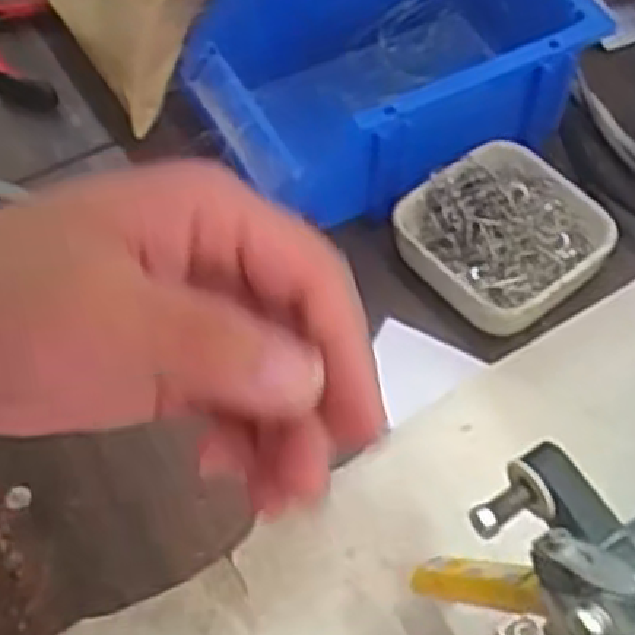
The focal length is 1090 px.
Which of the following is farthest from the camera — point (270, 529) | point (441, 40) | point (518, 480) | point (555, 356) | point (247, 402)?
point (441, 40)

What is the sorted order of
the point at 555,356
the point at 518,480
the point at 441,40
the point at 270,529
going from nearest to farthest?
1. the point at 518,480
2. the point at 270,529
3. the point at 555,356
4. the point at 441,40

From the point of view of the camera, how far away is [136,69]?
52.2 centimetres

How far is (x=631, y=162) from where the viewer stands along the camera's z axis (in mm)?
540

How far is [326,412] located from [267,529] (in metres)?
0.182

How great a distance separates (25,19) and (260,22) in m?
0.145

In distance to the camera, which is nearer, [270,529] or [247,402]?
[247,402]

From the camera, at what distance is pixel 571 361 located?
0.491 metres

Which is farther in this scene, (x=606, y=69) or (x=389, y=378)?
(x=606, y=69)

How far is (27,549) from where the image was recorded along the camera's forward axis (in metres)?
0.447

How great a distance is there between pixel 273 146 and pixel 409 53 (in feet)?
0.432

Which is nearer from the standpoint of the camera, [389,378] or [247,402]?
[247,402]

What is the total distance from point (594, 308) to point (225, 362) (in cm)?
28.2

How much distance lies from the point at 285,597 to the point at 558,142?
0.284 metres

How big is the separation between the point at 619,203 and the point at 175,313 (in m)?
0.305

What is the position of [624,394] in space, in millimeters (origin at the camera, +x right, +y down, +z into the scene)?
(137, 35, 486)

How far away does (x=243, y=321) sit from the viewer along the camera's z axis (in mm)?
274

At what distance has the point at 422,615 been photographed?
42.4 cm

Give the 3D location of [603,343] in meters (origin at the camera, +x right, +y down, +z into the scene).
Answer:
(0.131, 0.012, 0.496)

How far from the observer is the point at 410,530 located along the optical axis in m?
0.436

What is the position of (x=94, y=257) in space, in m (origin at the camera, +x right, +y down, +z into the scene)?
(-0.056, -0.015, 0.275)

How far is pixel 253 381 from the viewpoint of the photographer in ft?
0.876

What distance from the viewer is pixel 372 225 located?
1.737 feet
